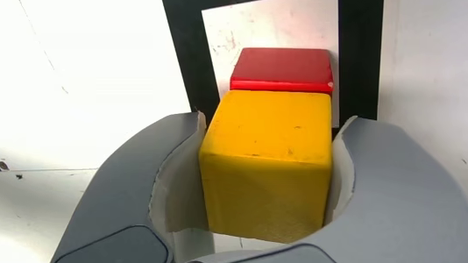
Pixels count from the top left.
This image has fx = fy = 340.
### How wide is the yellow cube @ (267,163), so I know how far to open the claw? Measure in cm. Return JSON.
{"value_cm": 4.0}

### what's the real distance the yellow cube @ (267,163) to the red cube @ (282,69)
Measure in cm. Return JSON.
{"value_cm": 5.6}

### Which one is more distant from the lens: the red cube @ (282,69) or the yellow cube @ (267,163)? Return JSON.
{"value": "red cube"}

